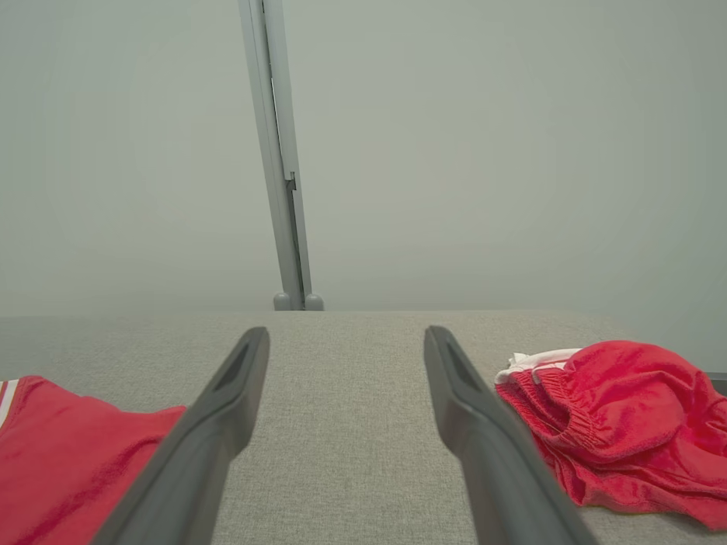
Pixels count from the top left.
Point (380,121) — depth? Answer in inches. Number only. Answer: 27.7
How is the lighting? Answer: The lighting is soft and even, with no harsh shadows.
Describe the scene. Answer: Two dark gripper fingers reach over a grey, fabric-textured surface. A red cloth with white stripes lies at the left, and a bunched-up red cloth with a white part lies at the right. Behind them is a plain pale grey-green wall or partition with a metallic upright post.
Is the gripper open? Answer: Yes, its two fingers are apart with a gap between them.
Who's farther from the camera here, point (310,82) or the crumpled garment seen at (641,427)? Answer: point (310,82)
